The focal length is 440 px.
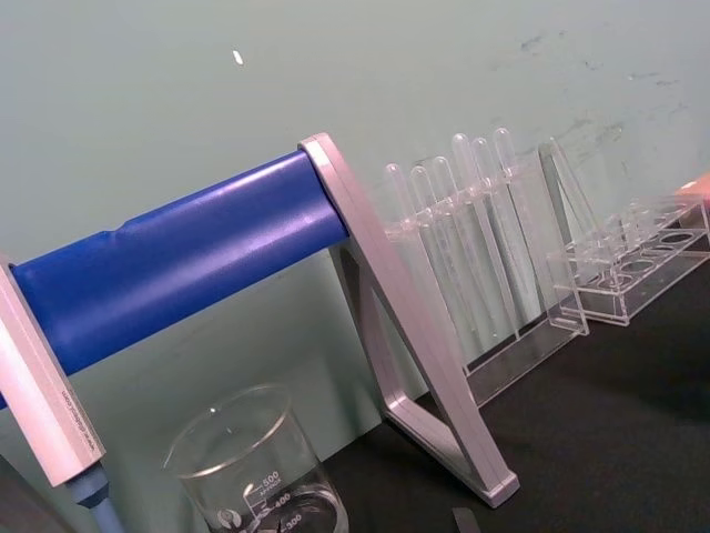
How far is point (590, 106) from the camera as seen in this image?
59.0 centimetres

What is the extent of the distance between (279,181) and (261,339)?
0.647 feet

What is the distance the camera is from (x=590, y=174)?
60.1cm

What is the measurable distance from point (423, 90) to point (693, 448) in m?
0.408

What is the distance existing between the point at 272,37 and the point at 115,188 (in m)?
0.207

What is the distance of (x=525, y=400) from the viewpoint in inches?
16.11

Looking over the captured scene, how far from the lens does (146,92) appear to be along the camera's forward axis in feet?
1.280

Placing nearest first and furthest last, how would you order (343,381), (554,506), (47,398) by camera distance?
(47,398) < (554,506) < (343,381)

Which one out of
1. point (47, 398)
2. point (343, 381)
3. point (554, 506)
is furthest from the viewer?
point (343, 381)

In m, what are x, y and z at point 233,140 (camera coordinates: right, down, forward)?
(-0.119, -0.115, 0.420)

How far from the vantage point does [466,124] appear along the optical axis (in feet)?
1.679

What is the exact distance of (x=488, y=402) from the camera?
0.429 meters

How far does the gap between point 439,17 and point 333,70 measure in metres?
0.146

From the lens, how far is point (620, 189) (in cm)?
62.9

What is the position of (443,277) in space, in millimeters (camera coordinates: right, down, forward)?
(95, 19, 481)

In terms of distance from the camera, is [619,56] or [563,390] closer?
[563,390]

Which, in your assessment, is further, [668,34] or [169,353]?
[668,34]

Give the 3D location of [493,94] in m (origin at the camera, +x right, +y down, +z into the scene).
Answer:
(0.164, -0.199, 0.525)

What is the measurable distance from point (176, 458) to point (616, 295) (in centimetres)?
47.4

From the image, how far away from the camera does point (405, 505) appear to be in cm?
36.5

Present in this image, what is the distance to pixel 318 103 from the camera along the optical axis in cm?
44.9

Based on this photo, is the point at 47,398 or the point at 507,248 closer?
the point at 47,398

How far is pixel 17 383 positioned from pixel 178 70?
300 mm
